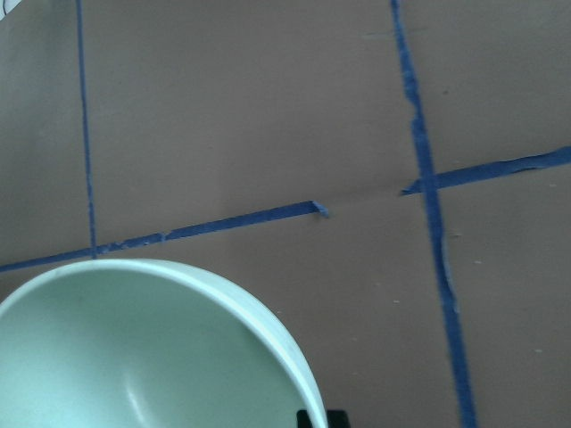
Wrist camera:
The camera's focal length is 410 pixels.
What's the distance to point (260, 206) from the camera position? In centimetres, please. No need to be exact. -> 37 cm
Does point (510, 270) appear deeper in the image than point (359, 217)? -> Nope
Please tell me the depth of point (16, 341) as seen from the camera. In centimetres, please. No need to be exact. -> 17 cm
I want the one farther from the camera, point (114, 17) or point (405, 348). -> Point (114, 17)
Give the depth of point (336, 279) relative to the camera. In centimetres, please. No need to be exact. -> 32 cm
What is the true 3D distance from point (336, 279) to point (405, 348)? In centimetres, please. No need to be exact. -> 7 cm
